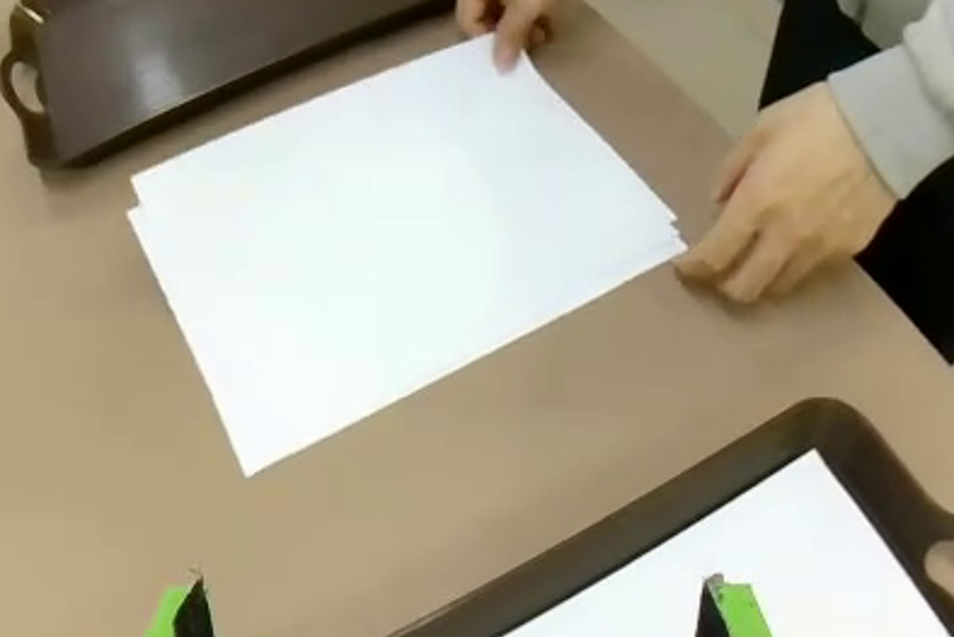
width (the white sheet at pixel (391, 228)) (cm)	30
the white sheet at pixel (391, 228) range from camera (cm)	55
